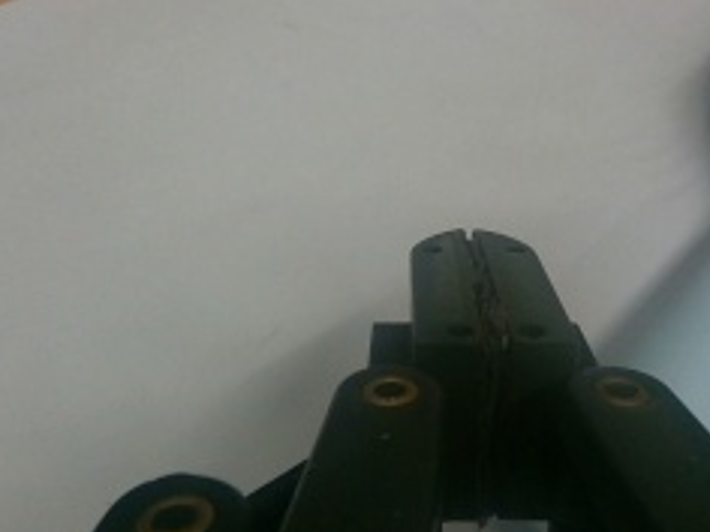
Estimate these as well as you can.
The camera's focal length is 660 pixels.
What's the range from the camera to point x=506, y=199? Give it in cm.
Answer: The depth is 15.9 centimetres.
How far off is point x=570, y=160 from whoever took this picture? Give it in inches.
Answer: Looks like 6.4 inches.
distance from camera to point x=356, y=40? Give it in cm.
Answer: About 19.7 centimetres.
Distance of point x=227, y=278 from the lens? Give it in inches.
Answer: Roughly 6.2 inches from the viewpoint.
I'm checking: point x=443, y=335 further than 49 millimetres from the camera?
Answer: Yep
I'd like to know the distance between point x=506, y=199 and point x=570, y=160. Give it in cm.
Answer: They're about 2.1 centimetres apart.
